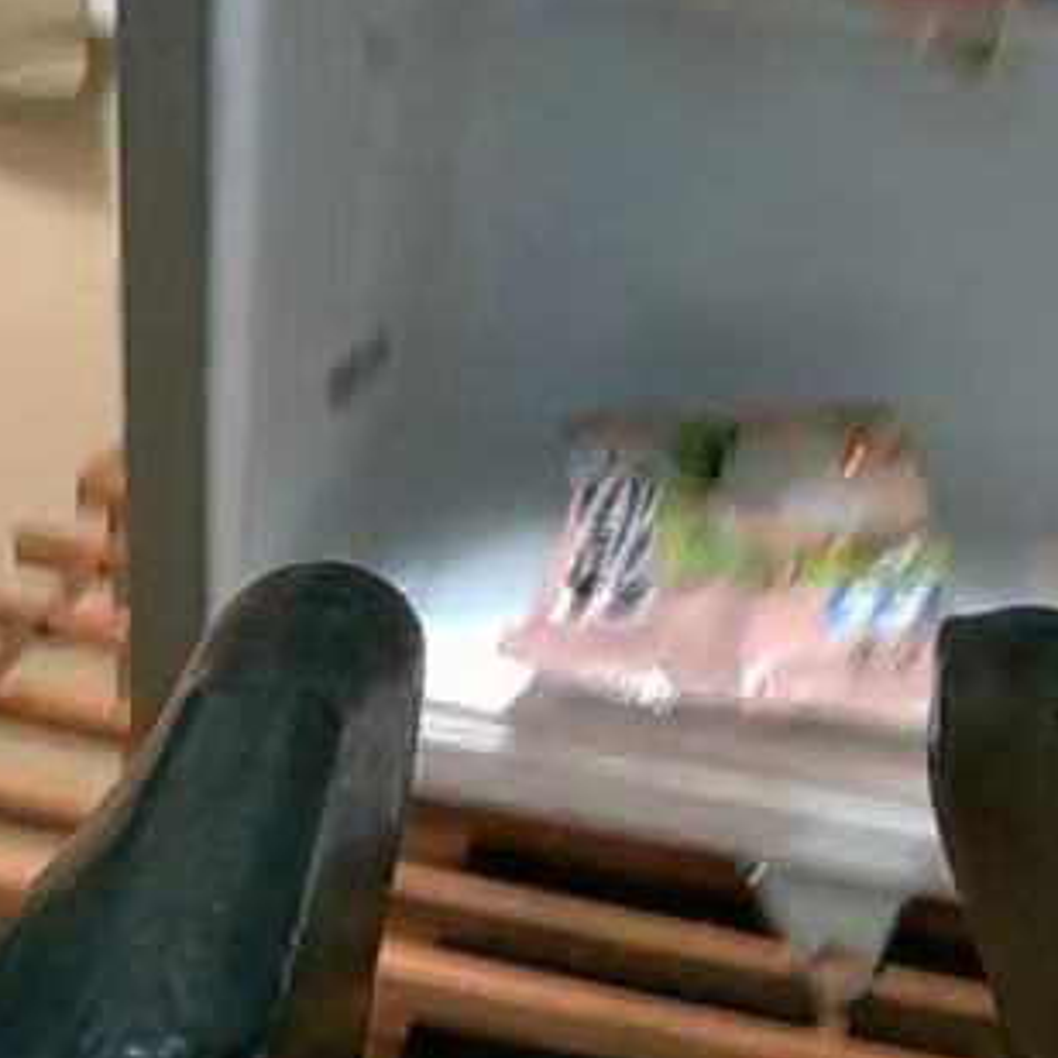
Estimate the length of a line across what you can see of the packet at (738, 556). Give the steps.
Actual size ≈ 11.7 cm
Edges: (557, 539), (947, 577)
Size in pixels = √((947 - 557)² + (577 - 539)²) = 392 px
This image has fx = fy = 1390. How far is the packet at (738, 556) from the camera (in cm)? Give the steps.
Depth = focal length · actual size / size in pixels = 1390 · 11.7 / 392 = 41.5 cm
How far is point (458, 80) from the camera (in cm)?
44.5
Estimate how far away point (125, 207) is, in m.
0.325
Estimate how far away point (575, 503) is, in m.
0.444
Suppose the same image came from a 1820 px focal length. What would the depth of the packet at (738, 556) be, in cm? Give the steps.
Depth = focal length · actual size / size in pixels = 1820 · 11.7 / 392 = 54.3 cm
